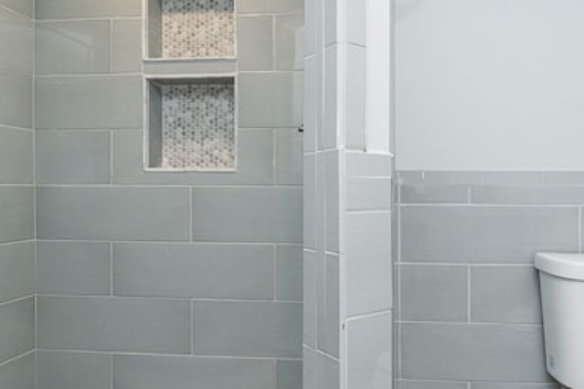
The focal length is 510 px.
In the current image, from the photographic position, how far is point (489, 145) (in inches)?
59.4

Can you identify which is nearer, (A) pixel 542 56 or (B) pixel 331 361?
(B) pixel 331 361

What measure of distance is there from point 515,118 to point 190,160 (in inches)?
41.4

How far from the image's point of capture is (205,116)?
5.75 ft

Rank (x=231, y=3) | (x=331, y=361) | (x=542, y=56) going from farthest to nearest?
(x=231, y=3)
(x=542, y=56)
(x=331, y=361)

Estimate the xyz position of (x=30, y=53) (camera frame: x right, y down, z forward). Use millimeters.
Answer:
(-813, -443, 1776)

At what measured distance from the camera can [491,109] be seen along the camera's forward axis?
151 centimetres

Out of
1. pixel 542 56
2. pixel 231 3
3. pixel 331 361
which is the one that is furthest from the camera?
pixel 231 3

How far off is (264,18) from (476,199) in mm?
860

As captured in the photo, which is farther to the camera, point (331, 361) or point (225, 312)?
point (225, 312)

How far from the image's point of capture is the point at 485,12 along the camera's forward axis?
152cm

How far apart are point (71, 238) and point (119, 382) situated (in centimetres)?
49

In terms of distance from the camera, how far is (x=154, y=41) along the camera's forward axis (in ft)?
5.76

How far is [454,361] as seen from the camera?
4.95 feet

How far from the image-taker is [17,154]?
5.64 ft

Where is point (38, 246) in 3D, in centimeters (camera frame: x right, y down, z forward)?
(-81, 17, 179)

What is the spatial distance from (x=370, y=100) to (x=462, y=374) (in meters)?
0.98

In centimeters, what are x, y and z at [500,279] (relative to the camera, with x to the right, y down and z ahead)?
(64, 26, 148)

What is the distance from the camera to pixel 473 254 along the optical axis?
4.94 feet

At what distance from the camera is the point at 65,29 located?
69.5 inches

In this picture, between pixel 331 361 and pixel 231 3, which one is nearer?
pixel 331 361

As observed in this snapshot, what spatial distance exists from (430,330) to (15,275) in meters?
1.30

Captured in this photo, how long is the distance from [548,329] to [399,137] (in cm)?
73
